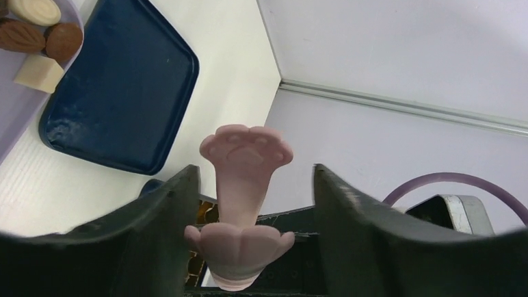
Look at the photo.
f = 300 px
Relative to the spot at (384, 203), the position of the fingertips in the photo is higher.
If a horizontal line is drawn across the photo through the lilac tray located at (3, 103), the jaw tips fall below it.
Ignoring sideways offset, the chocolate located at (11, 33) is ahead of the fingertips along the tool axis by 4.4 in.
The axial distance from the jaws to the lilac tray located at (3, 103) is 3.3 in.
